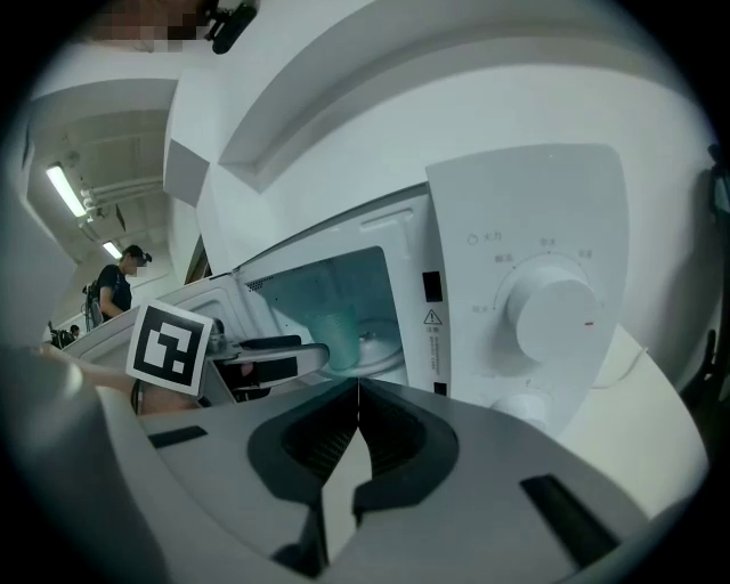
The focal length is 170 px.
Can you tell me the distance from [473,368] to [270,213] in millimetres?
762

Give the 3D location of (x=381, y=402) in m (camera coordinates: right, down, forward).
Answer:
(0.009, 0.056, 0.079)

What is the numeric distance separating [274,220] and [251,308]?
1.517 feet

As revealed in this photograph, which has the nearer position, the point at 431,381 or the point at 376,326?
the point at 431,381

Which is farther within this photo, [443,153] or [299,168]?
[299,168]

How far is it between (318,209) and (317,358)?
456 mm

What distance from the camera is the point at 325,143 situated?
0.39 m

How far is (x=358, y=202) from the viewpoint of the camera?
0.41 m

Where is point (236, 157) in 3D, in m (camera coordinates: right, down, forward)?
(-0.490, -0.521, 0.469)

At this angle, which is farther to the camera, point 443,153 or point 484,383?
point 443,153

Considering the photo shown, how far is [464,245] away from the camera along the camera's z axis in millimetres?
68

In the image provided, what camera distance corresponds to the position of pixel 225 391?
0.352ft

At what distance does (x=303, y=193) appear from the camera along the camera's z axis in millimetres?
488

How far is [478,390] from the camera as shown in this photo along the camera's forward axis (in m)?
0.09

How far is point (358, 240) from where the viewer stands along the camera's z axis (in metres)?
0.13

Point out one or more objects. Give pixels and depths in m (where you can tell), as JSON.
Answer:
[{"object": "person", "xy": [115, 284]}, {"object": "big dial", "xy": [552, 315]}, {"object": "cup", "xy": [337, 342], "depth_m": 0.236}]

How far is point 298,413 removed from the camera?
0.06 meters

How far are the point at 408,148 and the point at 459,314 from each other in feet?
1.32
